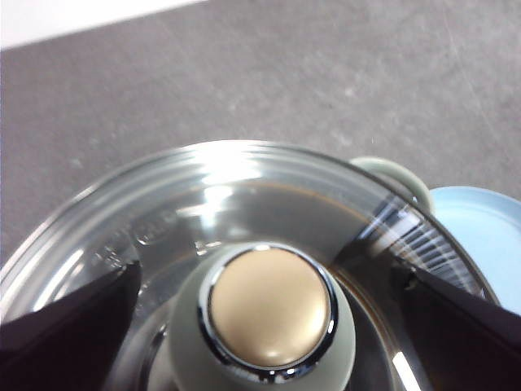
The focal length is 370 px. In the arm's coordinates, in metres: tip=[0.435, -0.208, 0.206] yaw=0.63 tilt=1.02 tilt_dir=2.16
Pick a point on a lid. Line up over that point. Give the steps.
Lid: at (165, 212)
Going straight down, the gripper lands at: (266, 270)
Gap right in the picture ≈ -0.056 m
Gap up in the picture ≈ 0.066 m
Picture right, in the arm's axes = (cos(yaw), sin(yaw)) = (cos(0.63), sin(0.63)) = (0.808, 0.589)
Picture up, in the arm's axes = (-sin(yaw), cos(yaw)) = (-0.589, 0.808)
Move = gap right · picture right + gap up · picture up = -0.056 · (0.808, 0.589) + 0.066 · (-0.589, 0.808) = (-0.084, 0.020) m
Goal = tip + move = (0.435, -0.208) + (-0.084, 0.020) = (0.351, -0.188) m
Distance to move = √((-0.084)² + 0.020²) = 0.086 m
Lined up before the move (within 0.02 m)? 0.086 ≥ 0.02, so no
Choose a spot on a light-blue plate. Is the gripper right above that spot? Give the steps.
Light-blue plate: at (482, 217)
Going straight down, the gripper lands at: (266, 270)
Gap right in the picture ≈ 0.229 m
Gap up in the picture ≈ 0.153 m
Picture right, in the arm's axes = (cos(yaw), sin(yaw)) = (cos(0.63), sin(0.63)) = (0.808, 0.589)
Picture up, in the arm's axes = (-sin(yaw), cos(yaw)) = (-0.589, 0.808)
Move = gap right · picture right + gap up · picture up = 0.229 · (0.808, 0.589) + 0.153 · (-0.589, 0.808) = (0.095, 0.259) m
Goal = tip + move = (0.435, -0.208) + (0.095, 0.259) = (0.530, 0.051) m
Distance to move = √(0.095² + 0.259²) = 0.276 m
Lined up (within 0.02 m)? 0.276 ≥ 0.02, so no
